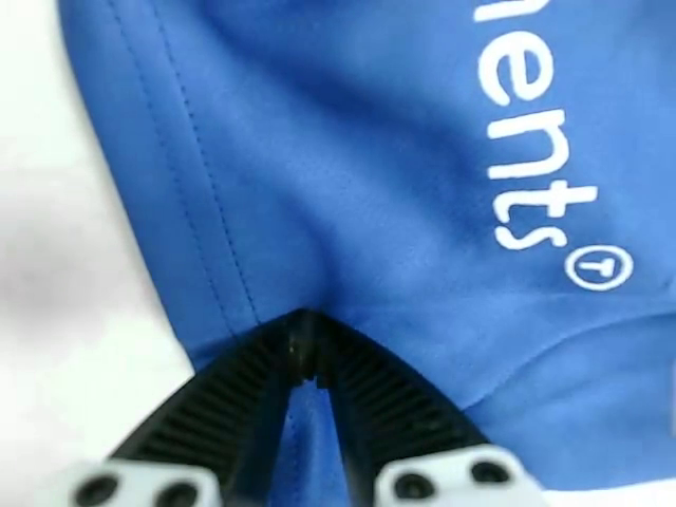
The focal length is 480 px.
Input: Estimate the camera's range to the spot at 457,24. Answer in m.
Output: 0.089 metres.
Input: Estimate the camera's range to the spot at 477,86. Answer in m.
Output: 0.093 metres.
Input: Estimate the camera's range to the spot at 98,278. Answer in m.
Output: 0.114 metres.
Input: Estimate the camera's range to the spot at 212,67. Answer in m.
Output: 0.094 metres.
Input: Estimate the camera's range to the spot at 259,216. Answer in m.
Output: 0.107 metres.
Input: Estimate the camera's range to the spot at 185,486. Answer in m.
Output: 0.071 metres.
